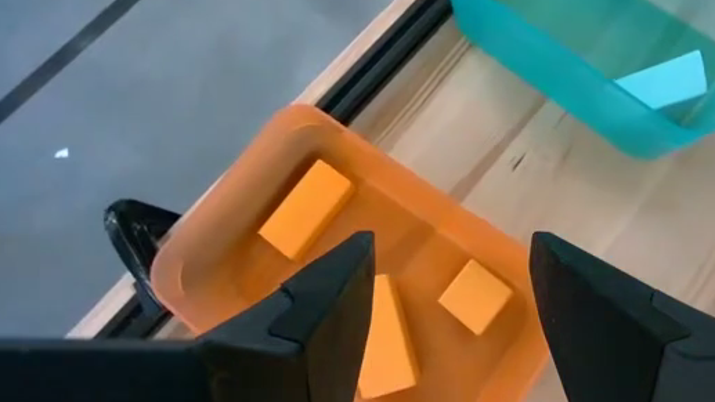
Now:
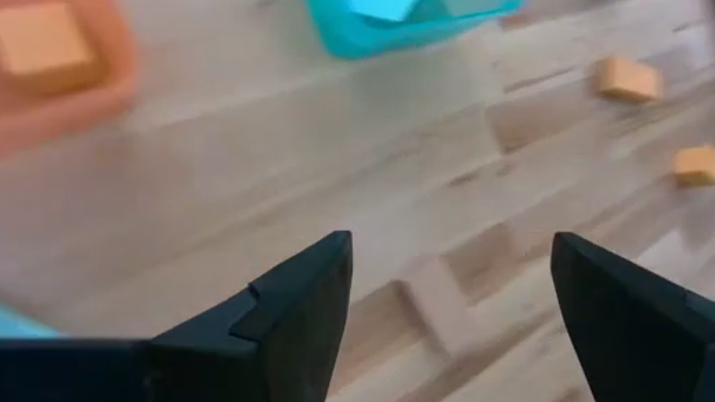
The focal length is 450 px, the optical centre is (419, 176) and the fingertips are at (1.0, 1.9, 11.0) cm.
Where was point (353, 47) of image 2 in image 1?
[663, 139]
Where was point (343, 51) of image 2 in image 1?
[654, 149]
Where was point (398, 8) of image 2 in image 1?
[695, 82]
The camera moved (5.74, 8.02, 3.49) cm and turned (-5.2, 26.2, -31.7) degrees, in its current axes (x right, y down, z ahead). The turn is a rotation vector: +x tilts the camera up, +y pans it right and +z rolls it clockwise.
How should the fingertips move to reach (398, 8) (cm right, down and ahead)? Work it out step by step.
In image 1: (695, 82)
Lens distortion: small
Without the rotation = (695, 82) rotated by (5.2, -26.2, 31.7) degrees = (487, 144)
Shift in y = 144 - 8 = 136 px
Pixels from centre = 144 - 176 = -32 px
Depth = (focal length · move down - pixels from centre · move ahead) / shift = (450 · 8.02 - (-32) · 3.49) / 136 = (3609 - (-111.68)) / 136 = 3720.68 / 136 = 27.4 cm
Right of the camera = (x - centre x) · depth / focal length = (398 - 419) · 27.4 / 450 = -1.3 cm
Down from the camera = (y - centre y) · depth / focal length = (8 - 176) · 27.4 / 450 = -10.2 cm
From the fingertips = (right, down, depth) - fingertips = (-1.3, -10.2, 27.4) - (1.0, 1.9, 11.0) = (-2.3, -12.1, 16.4) cm
Between the fingers? no
